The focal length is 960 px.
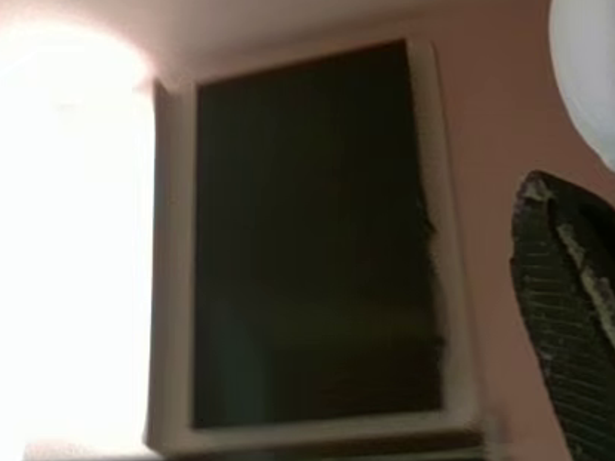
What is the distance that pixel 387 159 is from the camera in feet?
10.062

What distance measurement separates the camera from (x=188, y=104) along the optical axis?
10.870ft

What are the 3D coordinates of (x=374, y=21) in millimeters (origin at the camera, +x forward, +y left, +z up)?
(3287, -204, 691)

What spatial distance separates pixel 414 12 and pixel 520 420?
1.386 meters

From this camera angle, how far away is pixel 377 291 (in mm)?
2878

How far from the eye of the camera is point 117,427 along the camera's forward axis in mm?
2851

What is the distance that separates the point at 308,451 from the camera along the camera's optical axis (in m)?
2.715

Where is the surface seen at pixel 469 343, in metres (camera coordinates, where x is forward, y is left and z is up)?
(2.751, -0.427, -0.314)

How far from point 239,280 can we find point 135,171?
1.880 ft

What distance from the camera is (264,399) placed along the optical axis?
2.805 m

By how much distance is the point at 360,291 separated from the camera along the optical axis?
288.9 centimetres

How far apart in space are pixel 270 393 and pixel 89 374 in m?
0.590

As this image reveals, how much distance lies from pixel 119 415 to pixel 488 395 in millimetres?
1070

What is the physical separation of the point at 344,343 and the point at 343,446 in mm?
301

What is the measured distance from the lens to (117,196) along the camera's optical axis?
320.0 cm

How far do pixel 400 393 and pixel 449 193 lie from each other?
2.078 ft

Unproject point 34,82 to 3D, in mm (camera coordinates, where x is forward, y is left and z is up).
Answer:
(3298, 969, 524)

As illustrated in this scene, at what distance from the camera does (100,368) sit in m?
2.948
